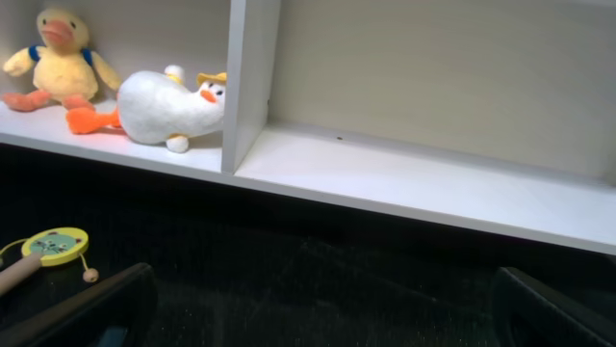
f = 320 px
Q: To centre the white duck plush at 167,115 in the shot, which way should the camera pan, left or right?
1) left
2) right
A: 1
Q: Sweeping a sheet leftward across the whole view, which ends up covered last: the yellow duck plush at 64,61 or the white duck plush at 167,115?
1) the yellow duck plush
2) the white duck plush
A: 1
